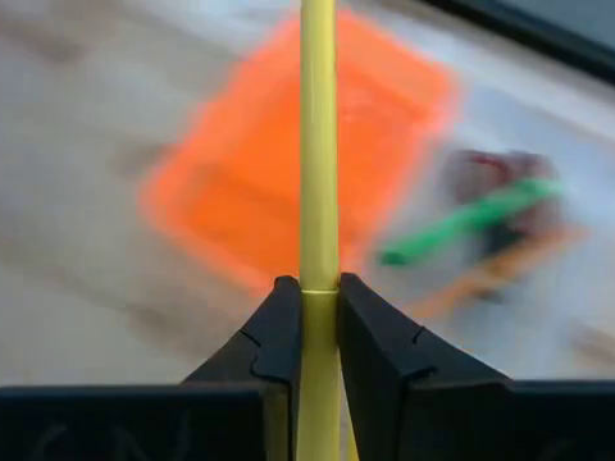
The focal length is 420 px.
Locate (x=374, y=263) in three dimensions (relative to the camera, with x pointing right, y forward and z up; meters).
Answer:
(0.047, 0.299, -0.023)

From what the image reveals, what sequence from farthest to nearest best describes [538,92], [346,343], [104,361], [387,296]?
[538,92], [387,296], [104,361], [346,343]

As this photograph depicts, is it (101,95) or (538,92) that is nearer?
(101,95)

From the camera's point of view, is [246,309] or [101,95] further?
[101,95]

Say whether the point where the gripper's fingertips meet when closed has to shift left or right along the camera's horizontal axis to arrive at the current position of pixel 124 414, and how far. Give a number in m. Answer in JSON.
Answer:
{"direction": "left", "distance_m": 0.020}

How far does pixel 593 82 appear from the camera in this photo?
0.383 m

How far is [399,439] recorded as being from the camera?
0.066 metres

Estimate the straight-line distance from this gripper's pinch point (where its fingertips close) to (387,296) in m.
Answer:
0.191

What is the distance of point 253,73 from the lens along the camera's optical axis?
33.8 centimetres

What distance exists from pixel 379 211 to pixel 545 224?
0.130 meters

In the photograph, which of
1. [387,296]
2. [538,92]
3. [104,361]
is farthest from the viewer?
[538,92]

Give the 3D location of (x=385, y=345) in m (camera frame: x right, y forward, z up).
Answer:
(0.013, 0.072, -0.020)

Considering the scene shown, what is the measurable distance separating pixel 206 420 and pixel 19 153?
0.338 metres

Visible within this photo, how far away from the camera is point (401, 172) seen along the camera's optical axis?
1.068 ft

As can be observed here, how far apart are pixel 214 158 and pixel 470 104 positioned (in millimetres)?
219

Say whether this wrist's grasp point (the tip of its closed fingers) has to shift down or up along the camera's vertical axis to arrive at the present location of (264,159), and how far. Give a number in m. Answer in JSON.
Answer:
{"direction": "up", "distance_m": 0.072}

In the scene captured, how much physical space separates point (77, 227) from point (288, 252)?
0.484ft

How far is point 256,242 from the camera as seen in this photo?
0.292 metres

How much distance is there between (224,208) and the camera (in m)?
0.297

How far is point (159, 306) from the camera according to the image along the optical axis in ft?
0.888

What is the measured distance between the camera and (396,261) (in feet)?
0.979

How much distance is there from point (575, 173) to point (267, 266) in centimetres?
26.4

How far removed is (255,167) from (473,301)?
184 millimetres

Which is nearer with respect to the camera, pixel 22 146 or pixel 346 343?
pixel 346 343

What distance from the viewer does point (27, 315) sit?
25.7cm

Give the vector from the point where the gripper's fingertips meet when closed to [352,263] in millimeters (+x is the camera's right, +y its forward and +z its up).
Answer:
(27, 187, -4)

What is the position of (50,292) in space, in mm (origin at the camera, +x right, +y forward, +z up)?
(-169, 264, -41)
